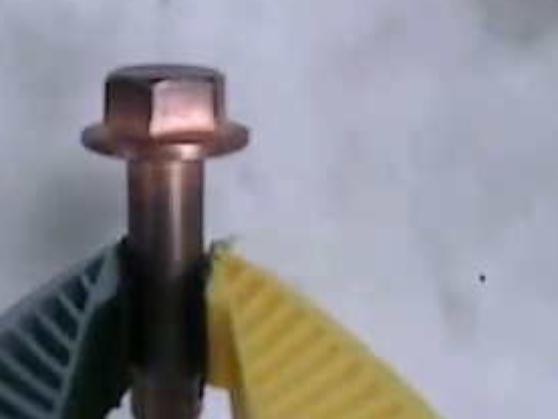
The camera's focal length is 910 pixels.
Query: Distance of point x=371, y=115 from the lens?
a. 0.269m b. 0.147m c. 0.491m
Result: b. 0.147m
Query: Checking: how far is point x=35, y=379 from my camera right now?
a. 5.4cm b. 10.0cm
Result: b. 10.0cm
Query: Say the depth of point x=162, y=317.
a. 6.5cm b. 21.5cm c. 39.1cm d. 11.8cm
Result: d. 11.8cm
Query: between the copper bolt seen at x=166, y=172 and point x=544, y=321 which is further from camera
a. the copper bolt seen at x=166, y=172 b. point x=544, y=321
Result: b. point x=544, y=321
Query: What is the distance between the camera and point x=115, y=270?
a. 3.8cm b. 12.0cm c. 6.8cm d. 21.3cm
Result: b. 12.0cm
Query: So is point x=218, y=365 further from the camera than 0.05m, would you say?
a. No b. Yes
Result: b. Yes
